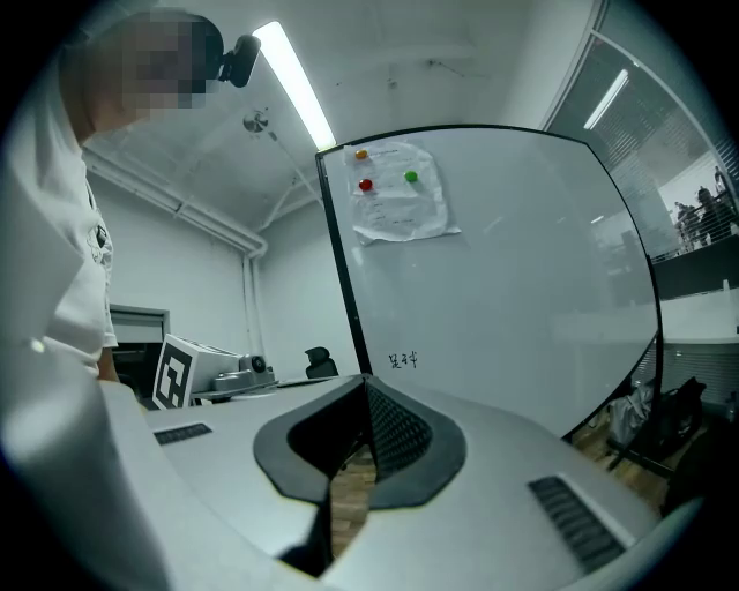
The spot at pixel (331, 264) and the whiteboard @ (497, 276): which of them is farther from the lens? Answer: The spot at pixel (331, 264)
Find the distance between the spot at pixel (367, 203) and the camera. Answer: 0.351 m
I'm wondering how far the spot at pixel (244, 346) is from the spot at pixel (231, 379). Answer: 2.551 m
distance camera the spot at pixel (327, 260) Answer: 2.448 m
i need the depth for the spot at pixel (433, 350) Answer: 0.292 m
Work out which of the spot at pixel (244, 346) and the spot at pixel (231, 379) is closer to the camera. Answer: The spot at pixel (231, 379)
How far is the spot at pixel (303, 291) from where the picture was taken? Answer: 2.422 m
